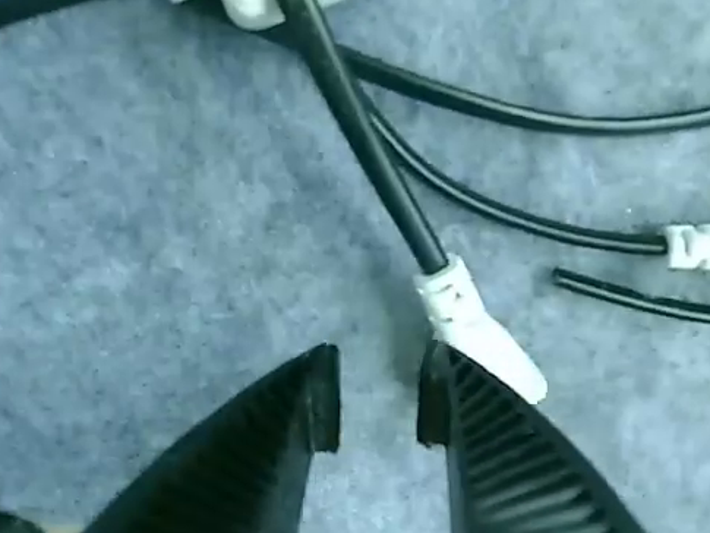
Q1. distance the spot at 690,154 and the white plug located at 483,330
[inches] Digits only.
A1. 2.2

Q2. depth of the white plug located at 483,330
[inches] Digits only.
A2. 5.3

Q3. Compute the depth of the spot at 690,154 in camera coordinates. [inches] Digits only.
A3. 5.1

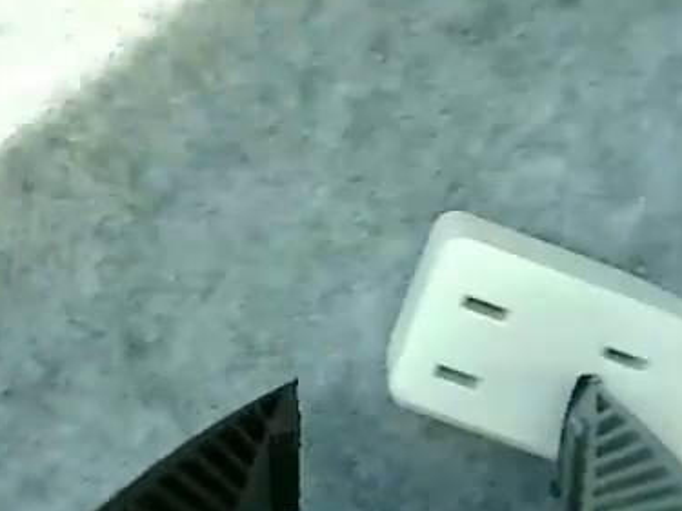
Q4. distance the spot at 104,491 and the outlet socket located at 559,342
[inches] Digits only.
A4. 3.4

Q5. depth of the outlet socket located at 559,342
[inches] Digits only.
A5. 5.1

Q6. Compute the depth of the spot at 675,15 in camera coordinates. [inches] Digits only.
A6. 4.9

